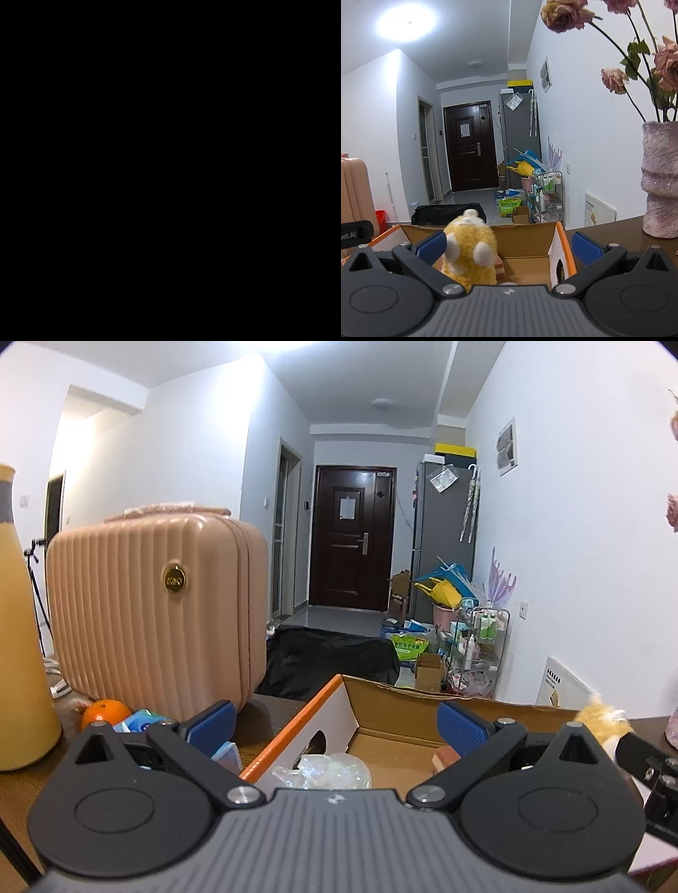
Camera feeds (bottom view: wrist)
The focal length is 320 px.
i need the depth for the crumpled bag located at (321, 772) 18.3 cm
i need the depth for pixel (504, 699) 164.1 cm
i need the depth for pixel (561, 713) 28.0 cm
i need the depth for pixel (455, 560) 268.9 cm
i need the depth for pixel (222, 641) 29.5 cm
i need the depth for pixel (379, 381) 256.0 cm
